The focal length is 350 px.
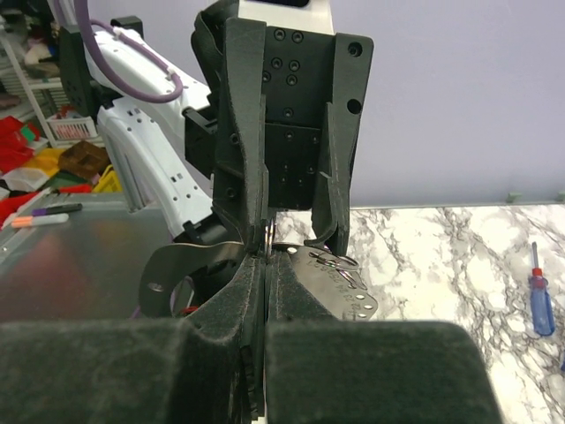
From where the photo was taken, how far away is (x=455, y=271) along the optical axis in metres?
0.563

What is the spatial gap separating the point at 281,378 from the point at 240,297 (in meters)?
0.064

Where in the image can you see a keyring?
[271,233]

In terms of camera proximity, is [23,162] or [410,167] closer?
[410,167]

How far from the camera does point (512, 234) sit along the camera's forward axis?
0.624 m

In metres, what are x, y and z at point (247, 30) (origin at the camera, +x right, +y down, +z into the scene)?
(-0.019, -0.093, 0.173)

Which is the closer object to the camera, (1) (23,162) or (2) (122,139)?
(2) (122,139)

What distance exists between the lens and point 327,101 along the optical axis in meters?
0.184

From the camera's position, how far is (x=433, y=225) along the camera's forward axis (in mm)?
665

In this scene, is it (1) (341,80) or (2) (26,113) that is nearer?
(1) (341,80)

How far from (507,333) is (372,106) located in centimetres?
44.1

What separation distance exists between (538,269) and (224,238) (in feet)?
1.566

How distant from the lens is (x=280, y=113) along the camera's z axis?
19.2 centimetres

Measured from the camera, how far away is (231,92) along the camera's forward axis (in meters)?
0.165

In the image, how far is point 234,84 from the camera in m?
0.167

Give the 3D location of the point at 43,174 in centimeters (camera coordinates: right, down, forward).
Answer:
(-143.0, -23.7, 202.6)

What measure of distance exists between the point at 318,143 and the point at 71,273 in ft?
2.035

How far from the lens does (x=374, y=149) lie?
2.347 feet
